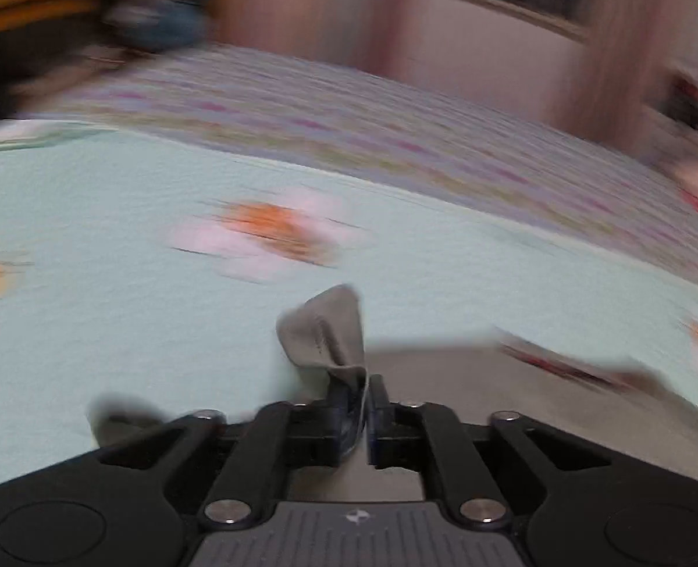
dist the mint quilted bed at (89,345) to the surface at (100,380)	34 millimetres
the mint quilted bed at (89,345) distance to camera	265 millimetres
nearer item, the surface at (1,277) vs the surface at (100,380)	The surface at (100,380)
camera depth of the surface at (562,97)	1814 millimetres
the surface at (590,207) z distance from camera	694 millimetres
